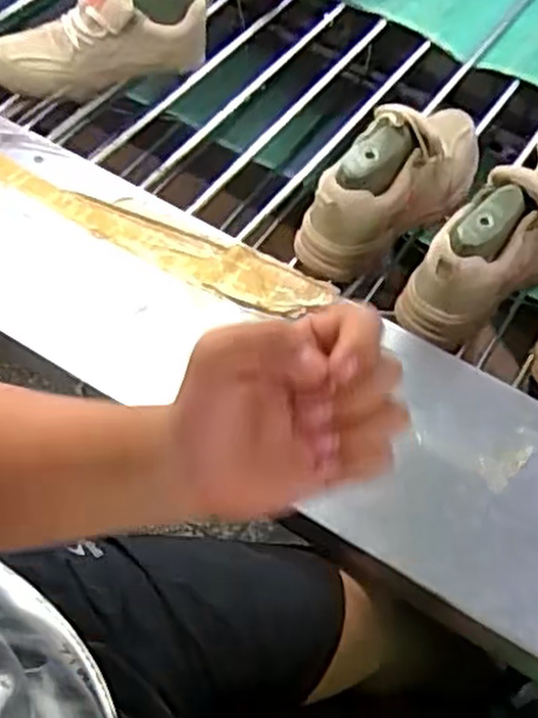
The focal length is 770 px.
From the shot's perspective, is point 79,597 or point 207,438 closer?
point 207,438

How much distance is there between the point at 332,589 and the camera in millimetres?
665

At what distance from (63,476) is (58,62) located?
816 millimetres

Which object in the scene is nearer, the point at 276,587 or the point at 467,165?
the point at 276,587

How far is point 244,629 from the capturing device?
613mm

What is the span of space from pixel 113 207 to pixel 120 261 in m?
0.078

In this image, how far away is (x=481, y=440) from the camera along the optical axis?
75.2 centimetres

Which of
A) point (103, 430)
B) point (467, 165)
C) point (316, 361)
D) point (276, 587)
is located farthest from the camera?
point (467, 165)

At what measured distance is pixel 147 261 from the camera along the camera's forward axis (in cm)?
86.4

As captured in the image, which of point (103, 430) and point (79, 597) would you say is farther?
point (79, 597)

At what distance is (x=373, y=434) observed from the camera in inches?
12.47

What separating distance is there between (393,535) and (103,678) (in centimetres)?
27.6

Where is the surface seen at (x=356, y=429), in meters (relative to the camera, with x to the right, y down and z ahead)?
(0.037, 0.031, 0.315)

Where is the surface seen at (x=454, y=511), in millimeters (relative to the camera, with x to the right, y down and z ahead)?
(173, 144, 692)

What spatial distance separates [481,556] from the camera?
671 mm

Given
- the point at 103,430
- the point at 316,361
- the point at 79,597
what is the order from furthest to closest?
the point at 79,597 > the point at 103,430 > the point at 316,361

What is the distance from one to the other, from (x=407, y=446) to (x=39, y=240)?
1.570ft

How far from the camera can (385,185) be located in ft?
2.757

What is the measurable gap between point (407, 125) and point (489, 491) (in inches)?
15.72

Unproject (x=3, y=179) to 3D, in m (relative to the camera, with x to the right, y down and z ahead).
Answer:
(-0.307, -0.201, 0.929)

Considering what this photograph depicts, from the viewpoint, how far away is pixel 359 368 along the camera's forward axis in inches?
12.17

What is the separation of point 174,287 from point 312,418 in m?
0.539

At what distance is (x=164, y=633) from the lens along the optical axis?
1.903 ft
